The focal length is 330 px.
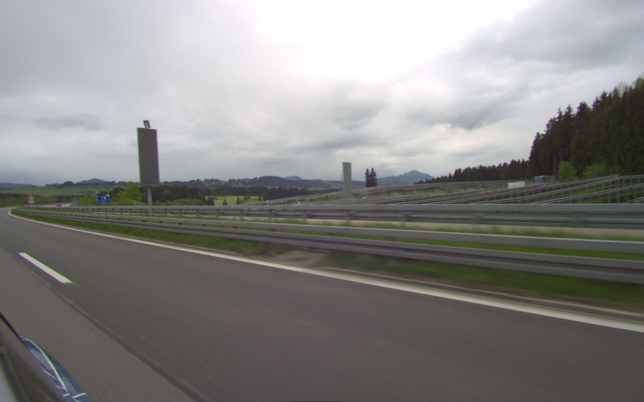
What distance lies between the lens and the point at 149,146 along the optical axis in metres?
19.1

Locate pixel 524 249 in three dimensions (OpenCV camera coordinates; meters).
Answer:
(4.10, 0.95, 6.63)

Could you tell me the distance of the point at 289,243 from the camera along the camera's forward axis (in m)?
9.09

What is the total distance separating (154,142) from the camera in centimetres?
1931

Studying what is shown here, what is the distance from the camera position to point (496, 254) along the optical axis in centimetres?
560

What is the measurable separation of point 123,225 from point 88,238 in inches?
70.3

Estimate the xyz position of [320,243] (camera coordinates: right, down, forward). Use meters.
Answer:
(0.09, 1.06, 8.34)

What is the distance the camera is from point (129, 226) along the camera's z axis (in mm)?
17184

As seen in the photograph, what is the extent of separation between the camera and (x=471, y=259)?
586 cm

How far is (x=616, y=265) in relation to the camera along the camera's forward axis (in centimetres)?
468

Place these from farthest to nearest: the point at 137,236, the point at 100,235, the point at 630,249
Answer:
the point at 100,235
the point at 137,236
the point at 630,249

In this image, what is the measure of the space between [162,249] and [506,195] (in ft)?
216

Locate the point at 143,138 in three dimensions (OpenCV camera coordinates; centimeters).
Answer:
(-984, -340, 1892)

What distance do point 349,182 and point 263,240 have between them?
79.3ft

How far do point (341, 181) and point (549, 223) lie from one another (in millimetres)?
25667

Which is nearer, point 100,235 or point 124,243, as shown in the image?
point 124,243

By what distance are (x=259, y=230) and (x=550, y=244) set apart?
27.4ft

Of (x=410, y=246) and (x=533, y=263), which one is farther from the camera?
(x=410, y=246)

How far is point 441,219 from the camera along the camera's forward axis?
925cm

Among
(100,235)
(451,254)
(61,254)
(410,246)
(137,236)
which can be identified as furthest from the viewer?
(100,235)

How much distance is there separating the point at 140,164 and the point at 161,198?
185 feet

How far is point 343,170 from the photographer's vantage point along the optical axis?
3285cm

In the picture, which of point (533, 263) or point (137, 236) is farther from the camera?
point (137, 236)
